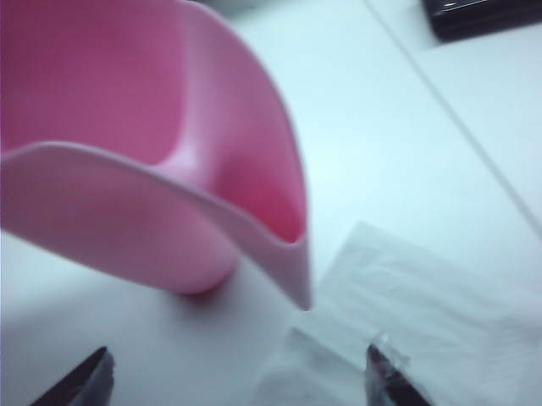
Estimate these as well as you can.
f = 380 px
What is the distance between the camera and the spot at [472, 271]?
10.1 inches.

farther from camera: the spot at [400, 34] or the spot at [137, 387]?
The spot at [400, 34].

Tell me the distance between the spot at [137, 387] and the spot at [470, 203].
10.6 inches.

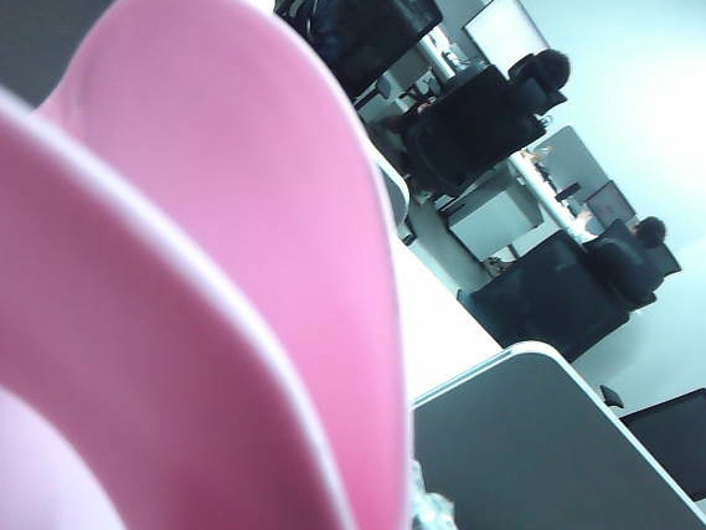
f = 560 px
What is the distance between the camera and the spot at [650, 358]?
157.1 inches.

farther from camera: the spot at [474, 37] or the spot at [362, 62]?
The spot at [474, 37].

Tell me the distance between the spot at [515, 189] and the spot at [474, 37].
43.0 inches.

